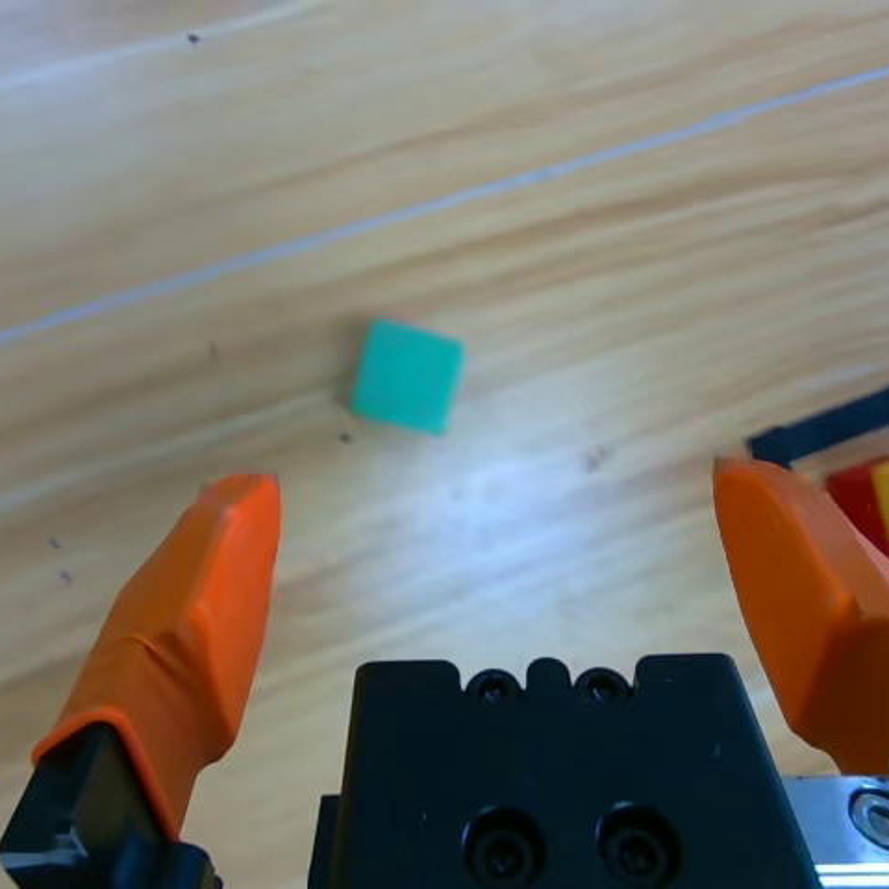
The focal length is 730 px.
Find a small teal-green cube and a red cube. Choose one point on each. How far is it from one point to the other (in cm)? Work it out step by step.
Small teal-green cube: at (408, 378), depth ≈ 30.0 cm
Red cube: at (852, 489), depth ≈ 35.8 cm
Offset across the image ≈ 22.1 cm
Depth offset = 35.8 − 30.0 = 5.8 cm
Total distance = √(offset across the image² + depth offset²) = √(22.1² + 5.8²) = 22.8 cm
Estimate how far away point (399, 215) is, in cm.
33.4
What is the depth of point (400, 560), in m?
0.346
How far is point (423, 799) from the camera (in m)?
0.066
